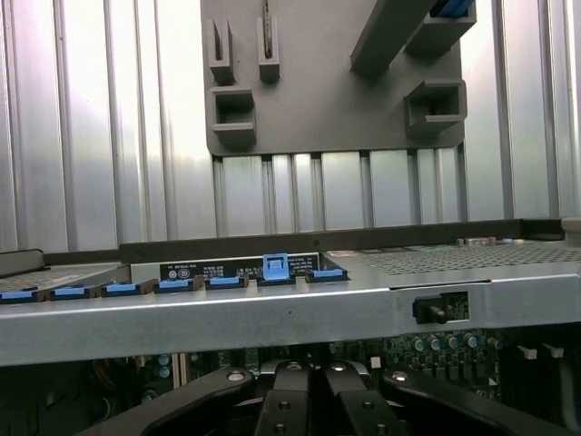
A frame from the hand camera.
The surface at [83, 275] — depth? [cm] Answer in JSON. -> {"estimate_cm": 22}
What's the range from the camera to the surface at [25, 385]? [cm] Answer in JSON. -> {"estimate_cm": 16}
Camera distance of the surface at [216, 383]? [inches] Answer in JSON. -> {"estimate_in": 4}
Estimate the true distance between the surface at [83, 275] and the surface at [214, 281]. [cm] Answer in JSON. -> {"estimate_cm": 12}
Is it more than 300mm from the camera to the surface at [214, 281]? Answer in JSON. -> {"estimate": false}
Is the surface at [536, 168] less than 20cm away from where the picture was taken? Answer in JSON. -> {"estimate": false}
